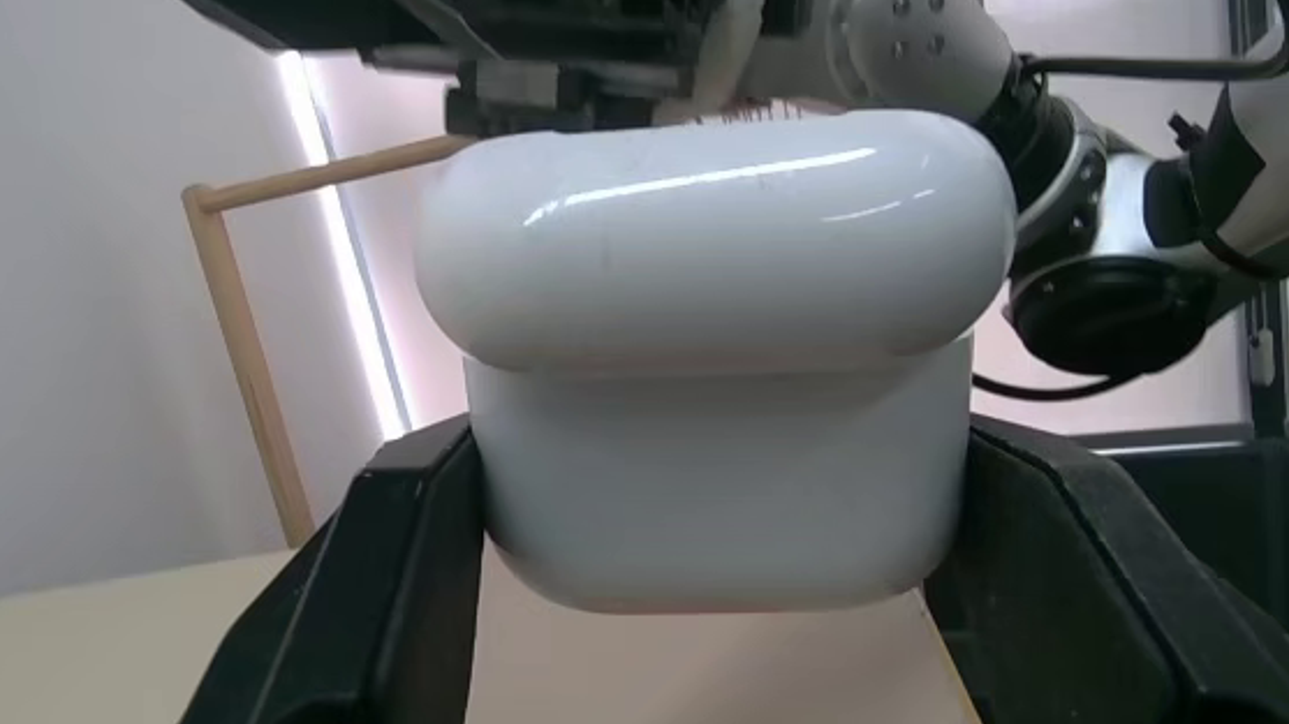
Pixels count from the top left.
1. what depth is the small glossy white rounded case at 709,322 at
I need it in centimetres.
7.5 centimetres
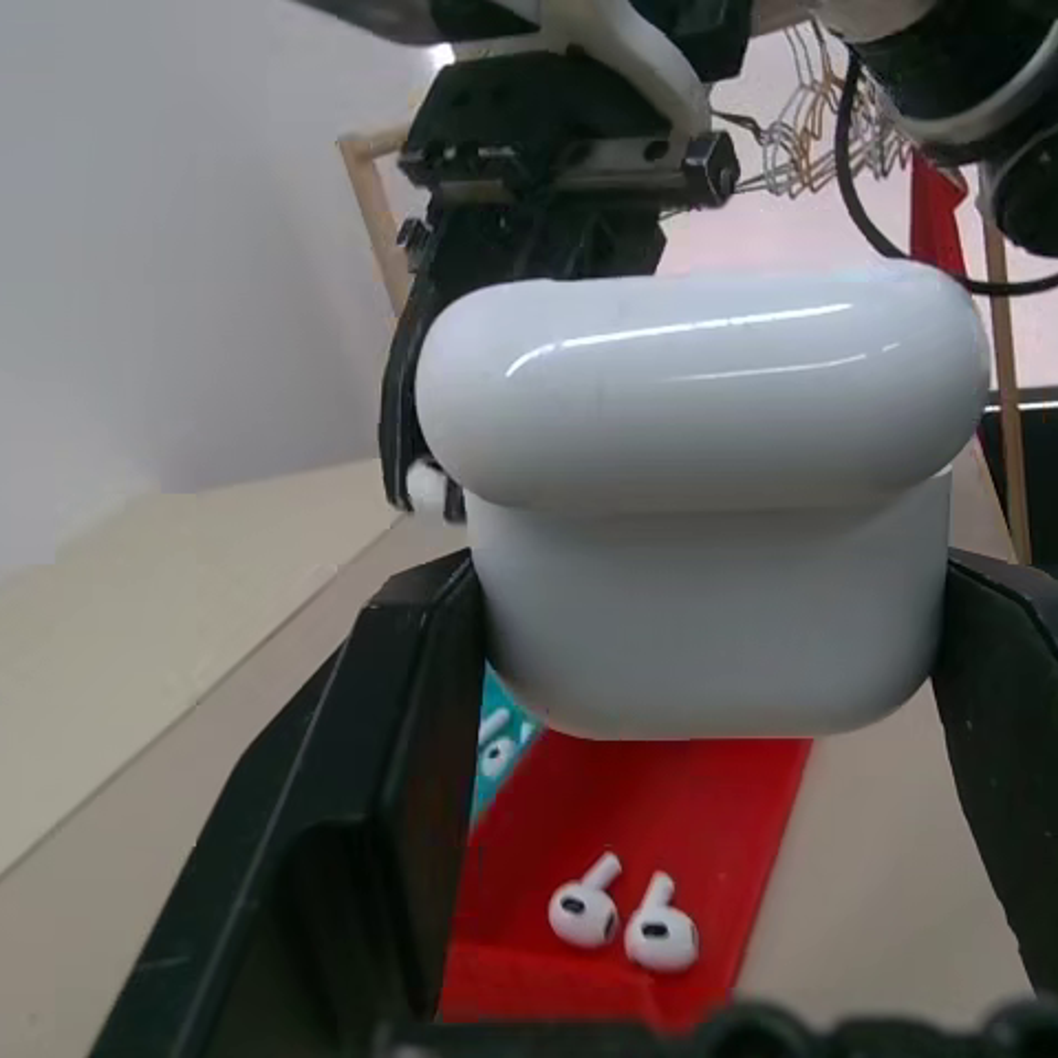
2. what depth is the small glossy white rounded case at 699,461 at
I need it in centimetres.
7.6 centimetres
